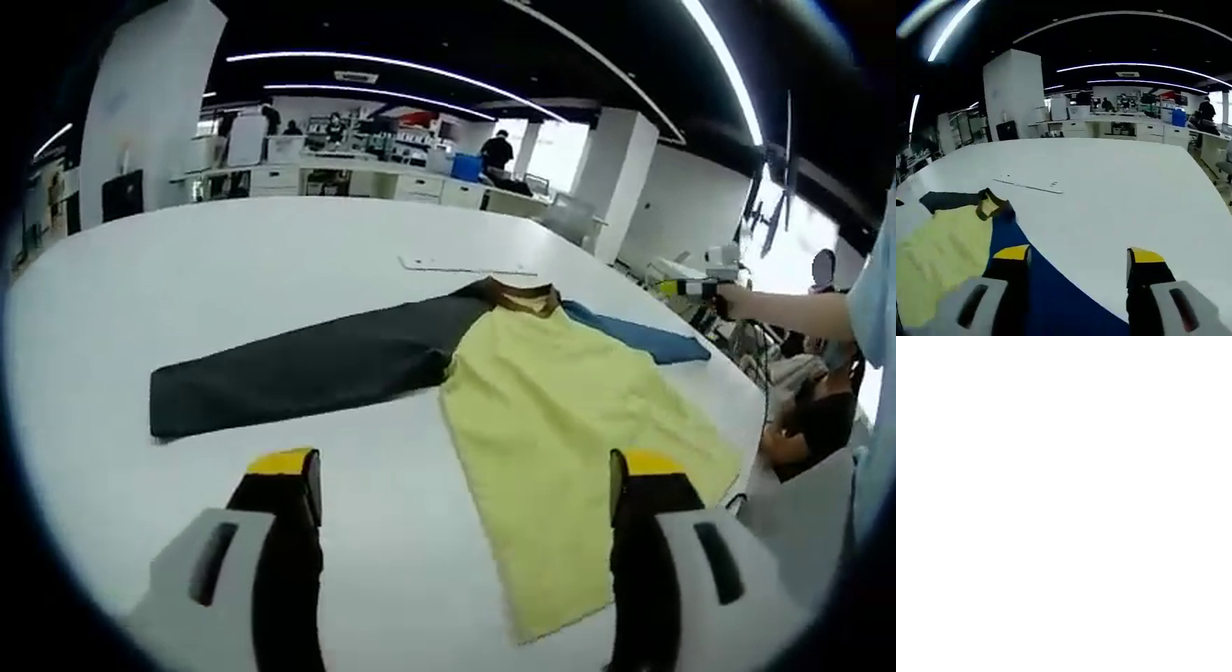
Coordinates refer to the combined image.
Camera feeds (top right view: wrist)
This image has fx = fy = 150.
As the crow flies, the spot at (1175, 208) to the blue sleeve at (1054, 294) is 28.3cm.
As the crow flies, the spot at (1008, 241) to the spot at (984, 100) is 372.5cm.
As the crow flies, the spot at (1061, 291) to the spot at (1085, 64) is 519.1cm.
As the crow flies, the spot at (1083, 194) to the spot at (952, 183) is 57.4cm.
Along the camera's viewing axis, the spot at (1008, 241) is 22.6cm out.
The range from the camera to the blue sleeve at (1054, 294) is 13.5cm.
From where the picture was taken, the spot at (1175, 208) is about 24.1cm away.
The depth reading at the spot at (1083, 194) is 34.4cm.
